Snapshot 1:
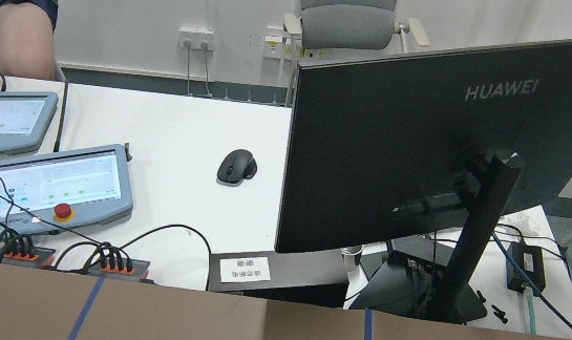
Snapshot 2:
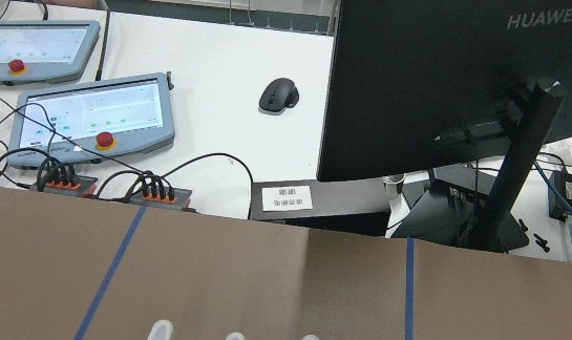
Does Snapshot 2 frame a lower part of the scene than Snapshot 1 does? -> yes
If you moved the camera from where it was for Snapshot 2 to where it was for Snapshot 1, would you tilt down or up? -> up
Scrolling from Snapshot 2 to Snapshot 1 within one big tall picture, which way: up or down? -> up
